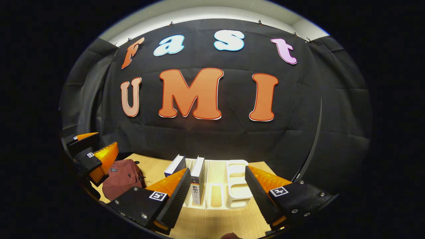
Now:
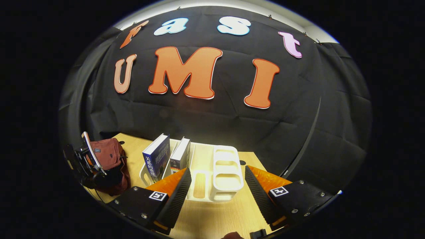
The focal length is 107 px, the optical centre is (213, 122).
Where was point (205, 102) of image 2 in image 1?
[213, 122]
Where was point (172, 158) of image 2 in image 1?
[192, 175]
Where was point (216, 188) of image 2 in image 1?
[232, 196]
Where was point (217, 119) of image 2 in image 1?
[226, 136]
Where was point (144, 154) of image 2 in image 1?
[165, 174]
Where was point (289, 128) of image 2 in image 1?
[295, 134]
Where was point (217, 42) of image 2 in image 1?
[216, 61]
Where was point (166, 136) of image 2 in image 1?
[182, 157]
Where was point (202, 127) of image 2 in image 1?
[213, 144]
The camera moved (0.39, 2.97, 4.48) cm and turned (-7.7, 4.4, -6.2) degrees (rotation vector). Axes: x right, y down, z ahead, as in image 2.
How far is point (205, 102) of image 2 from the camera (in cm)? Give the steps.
Match in image 1: (213, 122)
Lens distortion: small
Without the rotation = (213, 122) rotated by (7.7, -4.4, 6.2) degrees = (206, 107)
Shift in y = 107 - 102 = 5 px, too small to triangulate
Depth by eye ≈ 51.6 cm
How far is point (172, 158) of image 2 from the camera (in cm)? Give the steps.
Match in image 1: (192, 175)
Lens distortion: too large to triangulate
Depth by eye ≈ 25.9 cm
